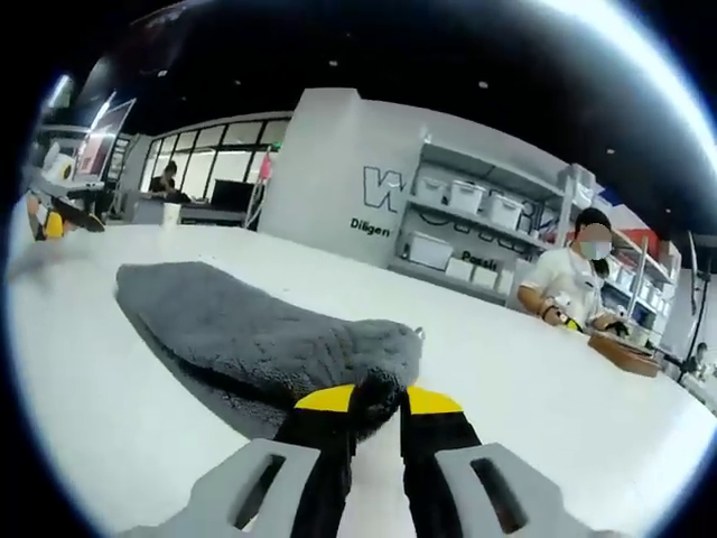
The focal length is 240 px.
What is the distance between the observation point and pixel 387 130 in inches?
95.26

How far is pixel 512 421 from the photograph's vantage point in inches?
6.79

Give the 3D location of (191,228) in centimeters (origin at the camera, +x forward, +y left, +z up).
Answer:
(70.3, 69.0, 19.7)

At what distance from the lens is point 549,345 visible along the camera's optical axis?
18.84 inches

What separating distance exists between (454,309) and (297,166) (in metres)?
2.677

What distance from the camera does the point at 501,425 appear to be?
16.7 centimetres

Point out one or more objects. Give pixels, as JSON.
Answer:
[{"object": "towel", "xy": [248, 319]}]

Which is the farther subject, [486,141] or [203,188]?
[203,188]

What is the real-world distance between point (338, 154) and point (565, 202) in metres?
2.492

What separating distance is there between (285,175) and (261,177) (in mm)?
304

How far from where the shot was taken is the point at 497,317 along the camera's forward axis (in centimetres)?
64.8

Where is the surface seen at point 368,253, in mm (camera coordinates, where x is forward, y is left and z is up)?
(2686, 33, 290)

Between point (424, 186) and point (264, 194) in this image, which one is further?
point (264, 194)

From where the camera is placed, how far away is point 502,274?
2.078m

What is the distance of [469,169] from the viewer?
2126 mm

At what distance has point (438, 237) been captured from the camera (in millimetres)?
2501

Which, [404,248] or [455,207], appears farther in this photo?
[404,248]

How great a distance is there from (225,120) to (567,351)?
556.4 centimetres
